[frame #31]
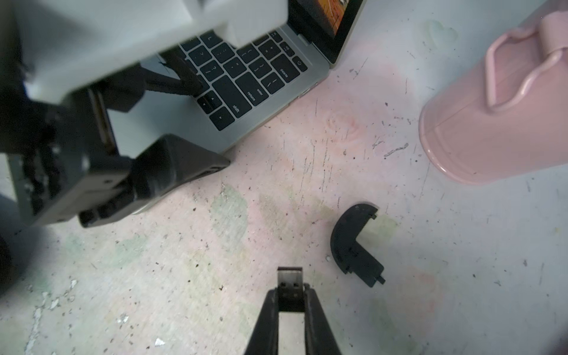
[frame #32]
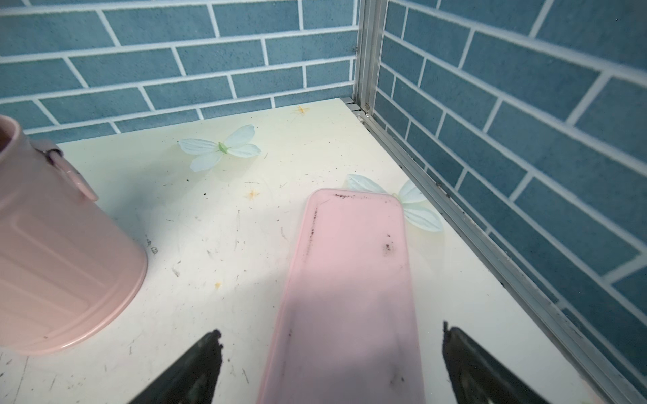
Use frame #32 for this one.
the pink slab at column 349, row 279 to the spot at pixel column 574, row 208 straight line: 20.3 cm
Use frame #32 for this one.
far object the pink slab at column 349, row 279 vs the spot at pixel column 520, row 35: The spot at pixel column 520, row 35
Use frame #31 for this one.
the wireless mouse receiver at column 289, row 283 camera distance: 9.5 cm
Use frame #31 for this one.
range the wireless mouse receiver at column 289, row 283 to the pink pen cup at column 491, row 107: 16.5 cm
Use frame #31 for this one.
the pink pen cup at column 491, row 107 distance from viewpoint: 13.1 cm
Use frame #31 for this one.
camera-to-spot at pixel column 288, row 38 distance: 20.2 cm
